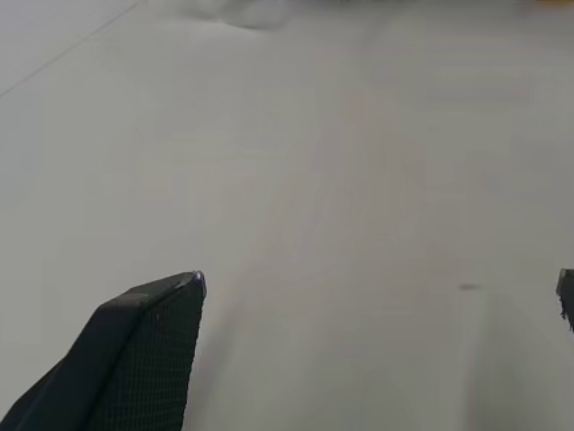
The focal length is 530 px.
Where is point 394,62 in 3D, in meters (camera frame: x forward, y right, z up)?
(0.267, 0.055, 0.079)

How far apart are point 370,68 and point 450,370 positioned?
171 millimetres

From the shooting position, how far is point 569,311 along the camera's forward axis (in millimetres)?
95

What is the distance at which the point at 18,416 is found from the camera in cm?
6.3

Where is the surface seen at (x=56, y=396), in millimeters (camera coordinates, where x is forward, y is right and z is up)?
(63, -27, -21)

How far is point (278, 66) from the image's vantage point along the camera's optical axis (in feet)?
0.906

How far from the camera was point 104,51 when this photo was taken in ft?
0.998

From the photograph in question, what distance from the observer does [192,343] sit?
0.096 metres

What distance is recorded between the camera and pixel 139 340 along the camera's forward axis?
0.073 metres

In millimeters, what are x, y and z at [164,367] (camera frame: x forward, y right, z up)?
(81, -18, -23)

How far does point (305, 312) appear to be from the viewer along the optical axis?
164 mm

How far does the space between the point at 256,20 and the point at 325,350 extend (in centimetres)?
22.1

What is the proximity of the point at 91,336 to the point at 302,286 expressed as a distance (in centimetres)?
10.5

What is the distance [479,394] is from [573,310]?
52mm

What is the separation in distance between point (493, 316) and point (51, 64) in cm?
26.4

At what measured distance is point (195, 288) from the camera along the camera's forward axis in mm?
101

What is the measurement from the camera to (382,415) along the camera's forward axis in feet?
0.447

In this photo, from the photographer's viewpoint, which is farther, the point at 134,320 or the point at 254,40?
the point at 254,40
